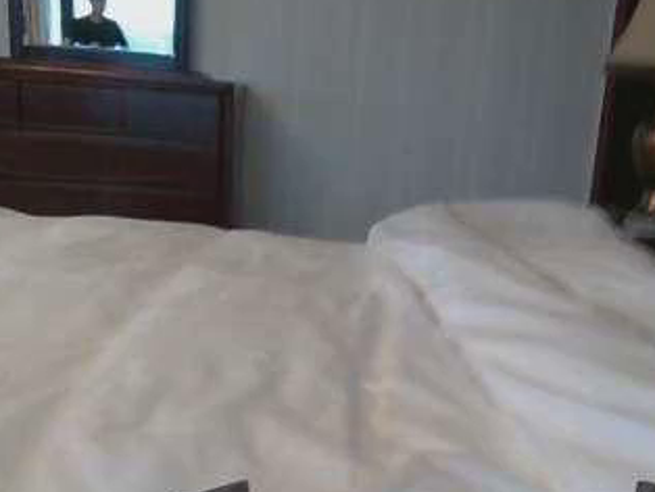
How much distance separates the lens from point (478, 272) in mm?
1038

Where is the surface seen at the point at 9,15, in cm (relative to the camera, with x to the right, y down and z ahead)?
(-126.0, -91.5, 346.5)

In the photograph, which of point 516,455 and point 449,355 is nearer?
point 516,455

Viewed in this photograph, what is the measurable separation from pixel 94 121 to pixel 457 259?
2.282m

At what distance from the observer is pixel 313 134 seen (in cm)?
360.4

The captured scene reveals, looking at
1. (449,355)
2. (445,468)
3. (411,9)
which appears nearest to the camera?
(445,468)

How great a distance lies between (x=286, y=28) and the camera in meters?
3.522

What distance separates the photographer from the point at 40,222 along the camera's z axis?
1514 millimetres

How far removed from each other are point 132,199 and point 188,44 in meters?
0.757

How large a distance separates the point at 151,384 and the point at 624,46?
1951mm

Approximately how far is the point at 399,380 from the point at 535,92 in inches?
116.79

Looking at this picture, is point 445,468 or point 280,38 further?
point 280,38

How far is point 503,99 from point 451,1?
1.536 ft

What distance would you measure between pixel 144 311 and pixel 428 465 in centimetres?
48.7

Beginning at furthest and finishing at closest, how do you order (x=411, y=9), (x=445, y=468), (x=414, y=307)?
(x=411, y=9)
(x=414, y=307)
(x=445, y=468)

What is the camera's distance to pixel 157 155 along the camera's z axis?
312.9cm

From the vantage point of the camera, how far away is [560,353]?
73.2cm

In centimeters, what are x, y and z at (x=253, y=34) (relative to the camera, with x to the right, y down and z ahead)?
(-29.9, -87.9, 352.7)

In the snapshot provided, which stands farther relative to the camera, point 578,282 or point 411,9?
point 411,9

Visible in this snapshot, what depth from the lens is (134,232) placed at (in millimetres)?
1493

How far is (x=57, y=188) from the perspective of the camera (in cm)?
315.2

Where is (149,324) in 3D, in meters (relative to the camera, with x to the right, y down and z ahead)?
(-0.201, 0.090, 0.949)

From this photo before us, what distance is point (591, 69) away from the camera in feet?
11.658
